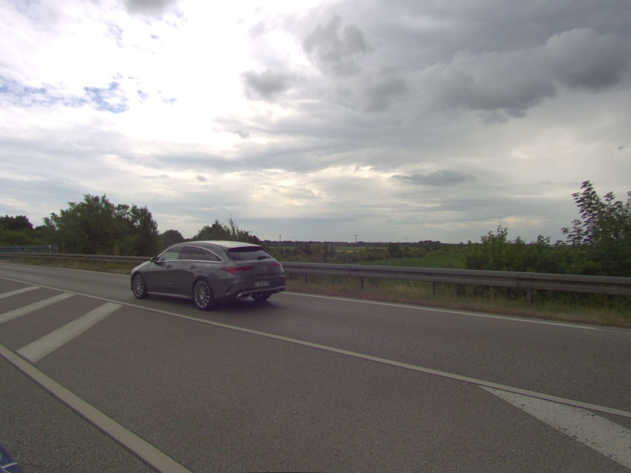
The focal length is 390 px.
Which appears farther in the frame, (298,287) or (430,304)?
(430,304)

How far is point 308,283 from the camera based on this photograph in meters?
6.75

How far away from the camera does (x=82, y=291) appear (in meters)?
11.5

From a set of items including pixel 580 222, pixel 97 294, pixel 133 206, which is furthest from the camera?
pixel 133 206

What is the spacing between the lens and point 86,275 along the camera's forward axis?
17354mm

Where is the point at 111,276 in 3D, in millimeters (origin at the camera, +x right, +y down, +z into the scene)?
(-8909, 1718, 16631)

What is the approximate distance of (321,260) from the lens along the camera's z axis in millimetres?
7220

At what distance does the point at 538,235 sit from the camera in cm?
977

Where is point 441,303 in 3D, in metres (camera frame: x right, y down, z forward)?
(2.66, 1.39, 8.58)

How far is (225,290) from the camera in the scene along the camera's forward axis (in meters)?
7.43

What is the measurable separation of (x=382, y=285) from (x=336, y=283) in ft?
11.4

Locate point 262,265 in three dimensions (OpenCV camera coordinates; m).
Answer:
(-0.95, 0.50, 6.99)

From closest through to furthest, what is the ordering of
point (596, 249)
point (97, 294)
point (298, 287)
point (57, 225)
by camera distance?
point (298, 287) < point (596, 249) < point (97, 294) < point (57, 225)

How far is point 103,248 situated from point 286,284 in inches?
977

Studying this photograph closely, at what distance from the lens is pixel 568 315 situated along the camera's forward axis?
23.5 ft

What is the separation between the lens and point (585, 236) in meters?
9.99

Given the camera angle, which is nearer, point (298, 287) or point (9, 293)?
point (298, 287)

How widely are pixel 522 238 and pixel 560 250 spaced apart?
1.37 m

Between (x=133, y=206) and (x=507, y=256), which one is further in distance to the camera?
(x=133, y=206)

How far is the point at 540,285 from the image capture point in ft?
25.8

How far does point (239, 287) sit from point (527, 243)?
718 cm

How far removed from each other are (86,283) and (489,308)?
13437mm

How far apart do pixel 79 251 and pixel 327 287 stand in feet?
82.3
